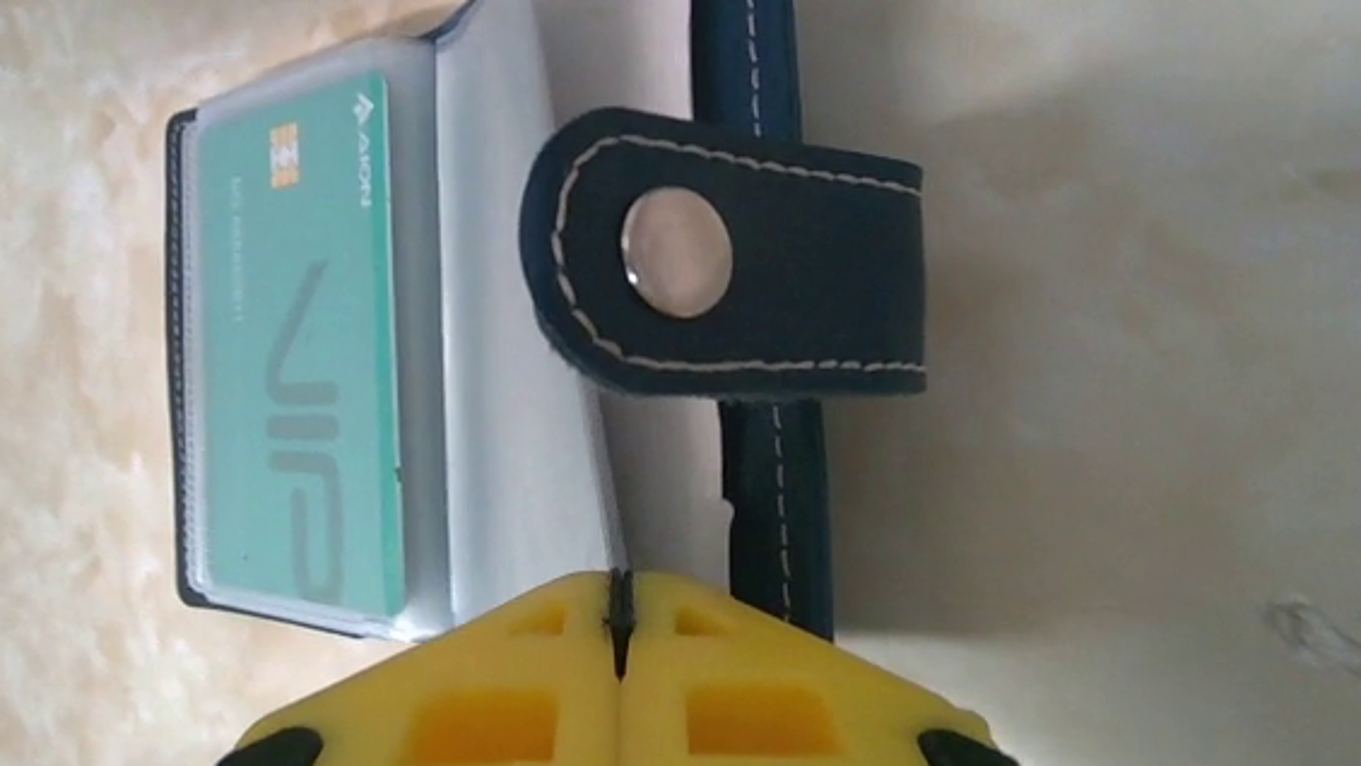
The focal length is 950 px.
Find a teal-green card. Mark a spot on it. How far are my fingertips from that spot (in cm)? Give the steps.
Where the fingertips would meet: pixel (625, 626), depth ≈ 9.3 cm
Teal-green card: pixel (299, 427), depth ≈ 16.0 cm
Ahead = object depth - fingertip depth = 16.0 - 9.3 = 6.7 cm
Right of the fingertips ≈ -5.5 cm
Down from the fingertips ≈ -0.8 cm
Total distance = √(ahead² + right² + down²) = √(6.7² + (-5.5)² + (-0.8)²) = 8.7 cm
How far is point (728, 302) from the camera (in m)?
0.083
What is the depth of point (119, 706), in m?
0.220
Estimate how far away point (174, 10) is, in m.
0.219
